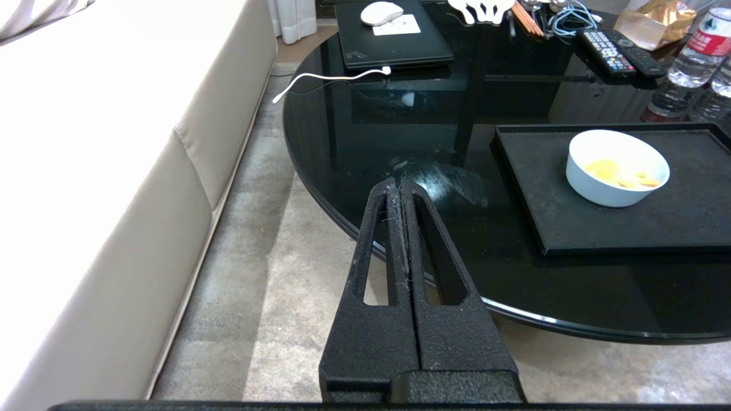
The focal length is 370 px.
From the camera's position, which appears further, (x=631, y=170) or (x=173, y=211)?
(x=173, y=211)

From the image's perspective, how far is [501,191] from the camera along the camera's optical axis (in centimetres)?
53.0

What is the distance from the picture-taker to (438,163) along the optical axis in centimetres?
57.3

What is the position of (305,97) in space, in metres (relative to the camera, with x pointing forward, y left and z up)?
(0.706, 0.111, 0.222)

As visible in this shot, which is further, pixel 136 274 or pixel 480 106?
pixel 480 106

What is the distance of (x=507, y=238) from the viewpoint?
47.4 centimetres

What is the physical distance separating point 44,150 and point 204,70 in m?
0.347

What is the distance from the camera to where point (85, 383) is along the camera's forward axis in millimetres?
467

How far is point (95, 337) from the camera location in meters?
0.484

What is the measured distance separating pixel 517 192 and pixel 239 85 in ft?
2.772

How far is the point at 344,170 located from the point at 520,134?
0.977 feet

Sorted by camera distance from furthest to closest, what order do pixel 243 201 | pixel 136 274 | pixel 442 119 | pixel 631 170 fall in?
pixel 243 201, pixel 442 119, pixel 136 274, pixel 631 170

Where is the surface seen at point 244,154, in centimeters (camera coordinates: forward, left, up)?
(128.2, 41.3, 20.7)

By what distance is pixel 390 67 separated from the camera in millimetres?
767

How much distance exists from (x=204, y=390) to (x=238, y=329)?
139 mm

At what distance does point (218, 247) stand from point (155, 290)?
1.285 feet

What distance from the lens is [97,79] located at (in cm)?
79.1

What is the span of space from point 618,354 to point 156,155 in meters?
1.013

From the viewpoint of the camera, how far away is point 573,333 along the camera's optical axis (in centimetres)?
39.7

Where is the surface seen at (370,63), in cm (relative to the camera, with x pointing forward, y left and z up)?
(76.1, -1.2, 31.0)

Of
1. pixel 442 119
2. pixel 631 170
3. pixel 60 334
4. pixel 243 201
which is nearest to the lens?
pixel 60 334

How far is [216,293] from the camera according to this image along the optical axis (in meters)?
0.919

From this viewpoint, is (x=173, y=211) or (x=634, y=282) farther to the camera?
(x=173, y=211)
